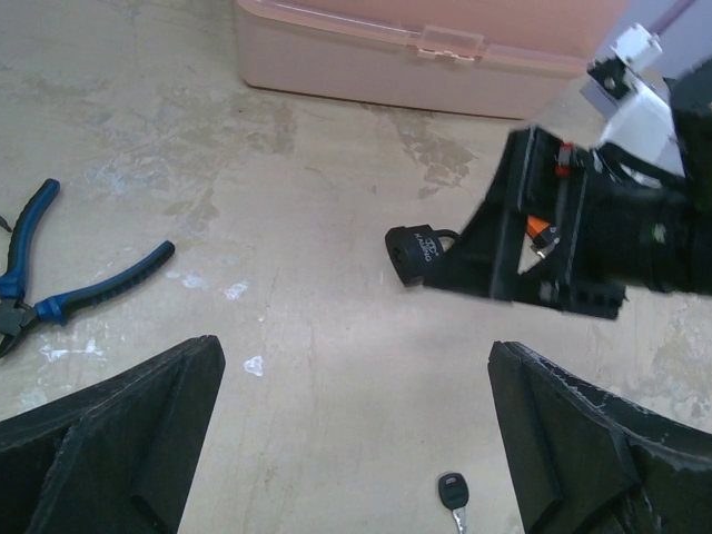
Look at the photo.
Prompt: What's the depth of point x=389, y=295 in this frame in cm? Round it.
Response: approximately 47 cm

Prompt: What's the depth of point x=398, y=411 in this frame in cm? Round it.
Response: approximately 42 cm

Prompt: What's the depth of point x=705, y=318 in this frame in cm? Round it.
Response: approximately 60 cm

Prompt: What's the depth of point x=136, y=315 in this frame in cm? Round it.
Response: approximately 39 cm

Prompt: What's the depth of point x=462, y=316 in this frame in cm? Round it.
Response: approximately 48 cm

